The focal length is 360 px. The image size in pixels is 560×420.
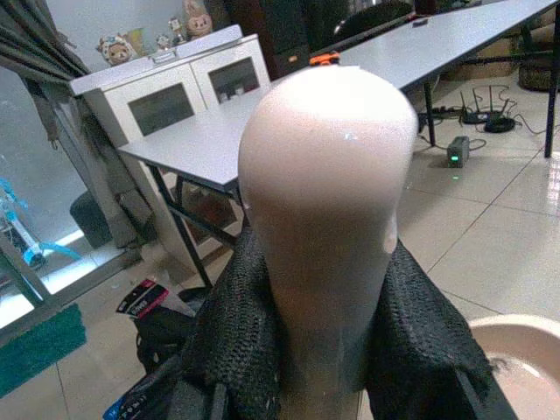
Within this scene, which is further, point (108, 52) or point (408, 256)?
point (108, 52)

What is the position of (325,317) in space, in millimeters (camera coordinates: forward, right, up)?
(60, 7, -18)

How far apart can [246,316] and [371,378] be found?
2.8cm

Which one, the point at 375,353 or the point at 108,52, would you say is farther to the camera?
the point at 108,52

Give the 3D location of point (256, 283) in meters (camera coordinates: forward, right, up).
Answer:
(0.066, -0.005, -0.013)

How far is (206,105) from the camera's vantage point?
1396mm

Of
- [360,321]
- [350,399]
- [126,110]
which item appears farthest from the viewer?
[126,110]

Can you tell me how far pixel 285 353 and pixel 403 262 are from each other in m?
0.030

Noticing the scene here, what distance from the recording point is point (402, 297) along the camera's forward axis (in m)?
0.066

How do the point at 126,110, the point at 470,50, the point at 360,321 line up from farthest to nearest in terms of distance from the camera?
the point at 126,110 > the point at 470,50 > the point at 360,321

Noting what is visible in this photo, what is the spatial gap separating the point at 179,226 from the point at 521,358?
940mm

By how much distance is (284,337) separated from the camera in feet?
0.213

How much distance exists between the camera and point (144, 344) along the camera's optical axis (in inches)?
35.99

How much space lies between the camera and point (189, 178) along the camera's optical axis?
2.207ft

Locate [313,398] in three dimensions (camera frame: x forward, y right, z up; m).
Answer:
(0.069, 0.006, -0.036)

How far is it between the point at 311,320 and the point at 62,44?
5.321 ft

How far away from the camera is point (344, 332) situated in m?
0.061

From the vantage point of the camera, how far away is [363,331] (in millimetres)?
62

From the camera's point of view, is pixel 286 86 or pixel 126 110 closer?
pixel 286 86

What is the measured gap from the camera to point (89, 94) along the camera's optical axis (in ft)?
4.287

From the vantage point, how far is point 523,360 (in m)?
0.475

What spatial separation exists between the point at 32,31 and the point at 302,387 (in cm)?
161.1

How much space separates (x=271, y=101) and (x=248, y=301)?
0.037m
